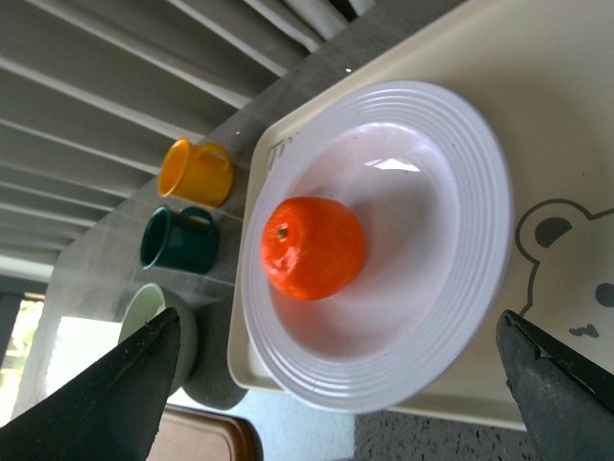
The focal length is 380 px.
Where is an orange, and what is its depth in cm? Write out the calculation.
Position in the image: (312, 249)
Edge pixels: (261, 248), (365, 248)
Apparent size = 365 − 261 = 104 px
True size ≈ 7.2 cm
Depth = focal length × true size ÷ apparent size = 380 × 7.2 ÷ 104 = 26.3 cm
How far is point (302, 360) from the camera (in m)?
0.257
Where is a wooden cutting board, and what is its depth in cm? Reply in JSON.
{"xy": [190, 436], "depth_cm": 37.1}
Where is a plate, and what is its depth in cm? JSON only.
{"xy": [401, 151], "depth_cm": 26.5}
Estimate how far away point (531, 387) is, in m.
0.086
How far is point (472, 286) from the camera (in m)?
0.185
